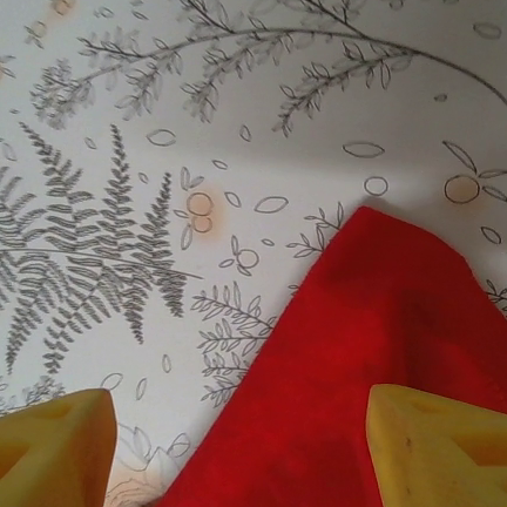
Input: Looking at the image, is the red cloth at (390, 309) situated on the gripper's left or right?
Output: right
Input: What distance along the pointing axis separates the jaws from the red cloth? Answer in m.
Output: 0.031
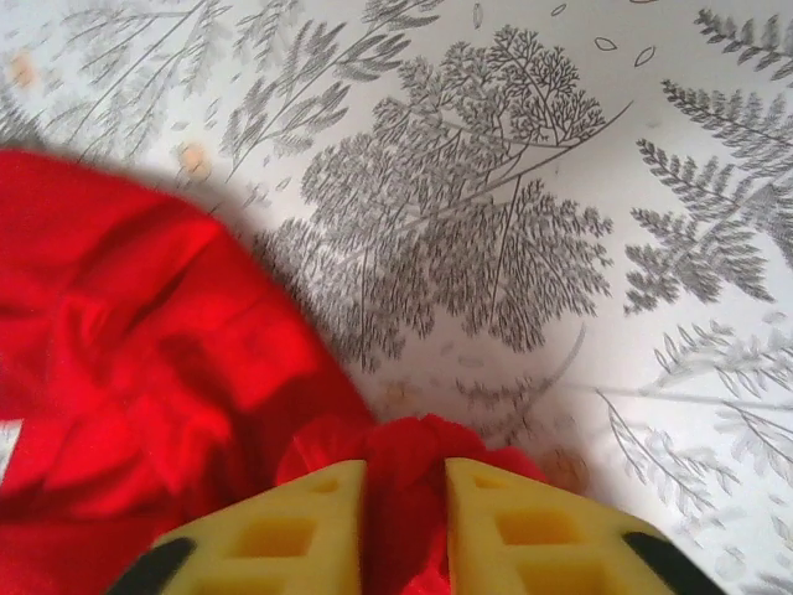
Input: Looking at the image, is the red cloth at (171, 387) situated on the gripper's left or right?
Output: left
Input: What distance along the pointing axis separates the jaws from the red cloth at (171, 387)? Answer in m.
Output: 0.080
